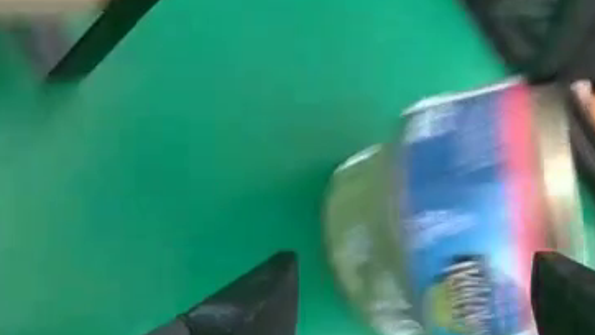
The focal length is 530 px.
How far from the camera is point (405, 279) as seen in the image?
0.154 m

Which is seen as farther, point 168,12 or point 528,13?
point 528,13

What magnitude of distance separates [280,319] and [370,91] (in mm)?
186

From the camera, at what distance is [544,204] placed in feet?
0.427

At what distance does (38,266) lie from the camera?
137mm

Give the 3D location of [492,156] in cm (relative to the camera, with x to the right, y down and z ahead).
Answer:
(5.2, -0.3, 13.7)

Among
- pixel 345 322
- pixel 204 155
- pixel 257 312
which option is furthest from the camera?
pixel 345 322

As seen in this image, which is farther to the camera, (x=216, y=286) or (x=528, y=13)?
(x=528, y=13)

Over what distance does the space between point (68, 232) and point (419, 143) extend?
99 mm

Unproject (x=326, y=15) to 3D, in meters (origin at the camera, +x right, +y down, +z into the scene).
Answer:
(0.014, -0.072, 0.253)

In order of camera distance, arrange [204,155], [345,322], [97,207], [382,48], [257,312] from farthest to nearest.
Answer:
1. [382,48]
2. [345,322]
3. [204,155]
4. [97,207]
5. [257,312]

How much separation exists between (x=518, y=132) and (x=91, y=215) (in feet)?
0.383

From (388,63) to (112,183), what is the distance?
170mm

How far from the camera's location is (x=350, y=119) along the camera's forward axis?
9.55 inches

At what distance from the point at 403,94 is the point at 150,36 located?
14.6 centimetres

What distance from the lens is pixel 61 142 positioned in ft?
0.494

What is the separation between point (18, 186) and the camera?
0.140 metres

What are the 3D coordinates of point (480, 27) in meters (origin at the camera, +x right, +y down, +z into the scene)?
(0.132, -0.101, 0.374)

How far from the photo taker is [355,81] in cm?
25.4

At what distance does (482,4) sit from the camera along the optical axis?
0.361 metres

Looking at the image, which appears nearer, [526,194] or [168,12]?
[526,194]

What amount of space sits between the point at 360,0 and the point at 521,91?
0.154 m

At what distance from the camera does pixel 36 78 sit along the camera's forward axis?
0.152 m
